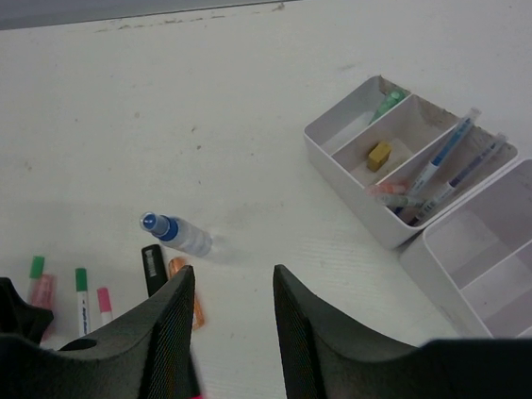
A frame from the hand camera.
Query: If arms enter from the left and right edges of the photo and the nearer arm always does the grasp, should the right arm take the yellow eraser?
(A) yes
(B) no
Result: A
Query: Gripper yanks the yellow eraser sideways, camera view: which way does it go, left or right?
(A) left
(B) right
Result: A
